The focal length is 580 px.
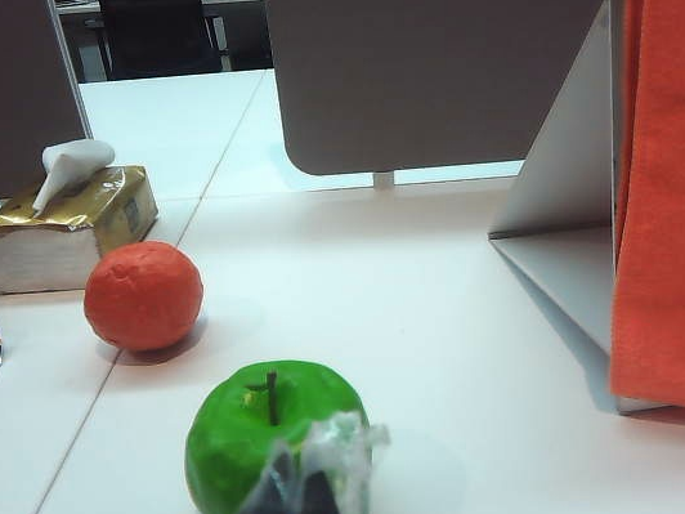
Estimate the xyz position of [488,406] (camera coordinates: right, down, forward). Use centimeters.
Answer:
(8.3, 8.4, 33.1)

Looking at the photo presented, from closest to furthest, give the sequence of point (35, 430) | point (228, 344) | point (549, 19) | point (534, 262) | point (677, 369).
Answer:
point (677, 369), point (35, 430), point (228, 344), point (534, 262), point (549, 19)

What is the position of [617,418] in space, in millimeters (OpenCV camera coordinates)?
(148, 87, 316)

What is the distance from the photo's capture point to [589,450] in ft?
0.980

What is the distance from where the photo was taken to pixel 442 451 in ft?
1.003

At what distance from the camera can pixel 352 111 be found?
588 mm

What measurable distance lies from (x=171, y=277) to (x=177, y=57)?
331.5cm

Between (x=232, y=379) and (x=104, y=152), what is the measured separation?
370 mm

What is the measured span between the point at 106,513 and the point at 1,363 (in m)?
0.174

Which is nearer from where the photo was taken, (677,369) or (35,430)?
(677,369)

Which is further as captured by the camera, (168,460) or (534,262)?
(534,262)

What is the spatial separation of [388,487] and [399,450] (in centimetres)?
2.4

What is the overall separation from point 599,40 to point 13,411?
0.397m

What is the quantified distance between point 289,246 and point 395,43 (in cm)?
22.1

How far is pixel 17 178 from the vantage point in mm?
613

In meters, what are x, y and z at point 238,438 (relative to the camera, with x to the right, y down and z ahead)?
(-0.041, 0.072, 0.235)

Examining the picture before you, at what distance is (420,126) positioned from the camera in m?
0.596

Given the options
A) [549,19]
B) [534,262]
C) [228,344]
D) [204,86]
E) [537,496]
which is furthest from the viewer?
[204,86]

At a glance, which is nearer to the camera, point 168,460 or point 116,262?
point 168,460

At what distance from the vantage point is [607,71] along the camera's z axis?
1.051 ft

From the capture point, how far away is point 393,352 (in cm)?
38.2

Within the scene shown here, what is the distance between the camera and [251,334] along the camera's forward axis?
0.414m

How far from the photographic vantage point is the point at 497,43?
556mm
